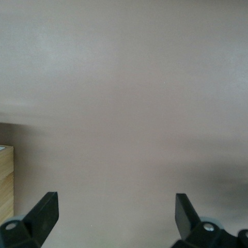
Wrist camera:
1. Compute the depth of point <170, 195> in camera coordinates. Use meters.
0.565 m
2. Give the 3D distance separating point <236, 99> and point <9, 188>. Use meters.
0.667 m
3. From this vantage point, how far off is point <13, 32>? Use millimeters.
512 mm
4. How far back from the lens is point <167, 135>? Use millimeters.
534 mm
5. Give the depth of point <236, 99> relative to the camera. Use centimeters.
50.4 cm
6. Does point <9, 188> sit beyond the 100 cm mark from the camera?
no
